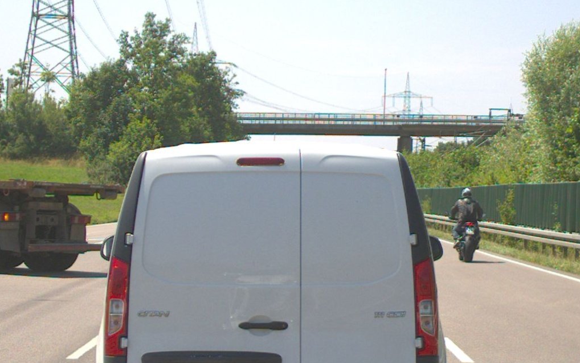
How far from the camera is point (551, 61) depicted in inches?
2586

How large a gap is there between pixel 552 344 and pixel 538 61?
46587mm

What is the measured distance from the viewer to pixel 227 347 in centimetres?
933

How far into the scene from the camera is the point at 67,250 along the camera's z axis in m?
34.8

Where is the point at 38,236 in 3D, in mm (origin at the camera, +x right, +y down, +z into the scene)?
(-4559, 990, 35384)

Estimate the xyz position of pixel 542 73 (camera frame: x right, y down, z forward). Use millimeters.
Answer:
(8555, -3643, 66281)

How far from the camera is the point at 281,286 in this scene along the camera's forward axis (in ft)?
30.6

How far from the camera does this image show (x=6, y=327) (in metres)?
21.4

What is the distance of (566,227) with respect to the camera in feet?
165

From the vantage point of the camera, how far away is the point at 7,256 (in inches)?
1391

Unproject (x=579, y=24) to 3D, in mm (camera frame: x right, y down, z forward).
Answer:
(9960, -5379, 67216)

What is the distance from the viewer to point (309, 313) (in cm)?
932

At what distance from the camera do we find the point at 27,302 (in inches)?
1012

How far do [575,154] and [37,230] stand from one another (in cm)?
3070

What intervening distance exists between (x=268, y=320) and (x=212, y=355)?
0.32 metres
